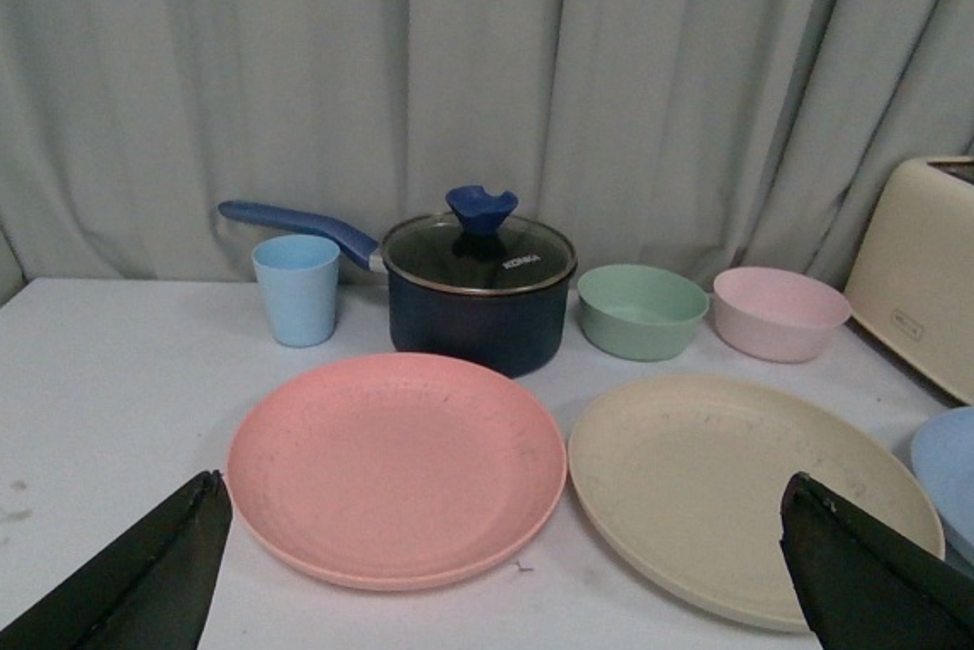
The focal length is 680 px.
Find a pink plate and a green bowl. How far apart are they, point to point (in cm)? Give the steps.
Pink plate: at (390, 470), depth ≈ 47.5 cm
Green bowl: at (636, 295), depth ≈ 67.7 cm
Offset across the image ≈ 27.0 cm
Depth offset = 67.7 - 47.5 = 20.2 cm
Total distance = √(offset across the image² + depth offset²) = √(27.0² + 20.2²) = 33.7 cm
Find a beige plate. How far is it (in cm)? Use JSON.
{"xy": [685, 461], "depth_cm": 48.3}
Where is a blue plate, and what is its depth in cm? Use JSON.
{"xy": [942, 451], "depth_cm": 49.6}
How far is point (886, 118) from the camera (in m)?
0.610
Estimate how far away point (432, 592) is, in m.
0.394
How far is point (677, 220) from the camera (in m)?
0.678
